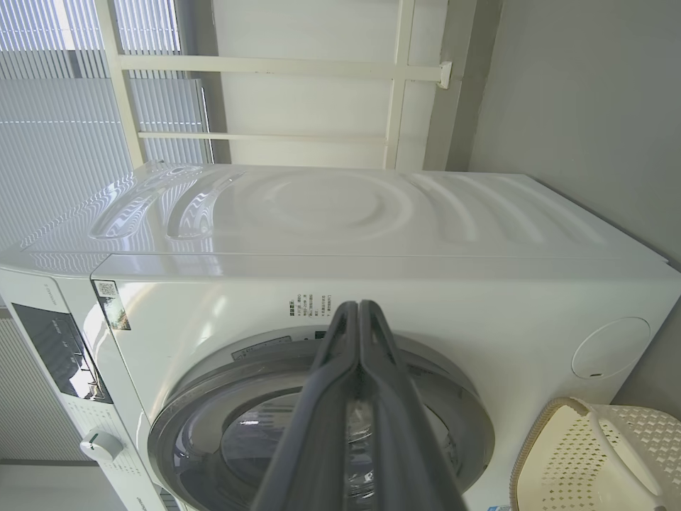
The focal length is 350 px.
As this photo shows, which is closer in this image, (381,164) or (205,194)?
(205,194)

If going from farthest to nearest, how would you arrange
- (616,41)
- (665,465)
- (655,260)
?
(616,41), (655,260), (665,465)

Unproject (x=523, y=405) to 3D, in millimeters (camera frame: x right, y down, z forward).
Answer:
(251, 206, 465)

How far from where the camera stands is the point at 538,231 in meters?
0.469

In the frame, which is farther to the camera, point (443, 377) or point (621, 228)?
point (621, 228)

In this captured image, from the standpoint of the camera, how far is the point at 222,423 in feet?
1.430

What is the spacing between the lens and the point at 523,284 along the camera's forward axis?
374 millimetres

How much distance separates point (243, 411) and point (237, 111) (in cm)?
96.6

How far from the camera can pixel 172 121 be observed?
110.6 centimetres

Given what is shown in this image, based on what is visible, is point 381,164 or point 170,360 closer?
point 170,360

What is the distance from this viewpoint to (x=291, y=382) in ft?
1.263

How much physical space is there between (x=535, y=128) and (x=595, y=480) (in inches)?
25.94

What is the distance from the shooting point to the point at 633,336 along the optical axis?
0.406 m

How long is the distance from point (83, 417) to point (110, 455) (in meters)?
0.069

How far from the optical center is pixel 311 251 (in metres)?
0.419

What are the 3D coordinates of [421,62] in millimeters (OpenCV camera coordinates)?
(261, -616, 1093)

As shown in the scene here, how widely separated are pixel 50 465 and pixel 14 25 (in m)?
2.191

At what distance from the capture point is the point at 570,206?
0.552 meters

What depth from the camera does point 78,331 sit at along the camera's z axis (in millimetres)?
398

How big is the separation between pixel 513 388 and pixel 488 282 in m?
0.177

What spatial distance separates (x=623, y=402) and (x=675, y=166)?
336mm

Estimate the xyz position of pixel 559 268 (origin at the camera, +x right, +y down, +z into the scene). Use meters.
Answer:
(0.253, 0.016, 0.392)

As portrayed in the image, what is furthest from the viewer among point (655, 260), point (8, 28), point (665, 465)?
point (8, 28)
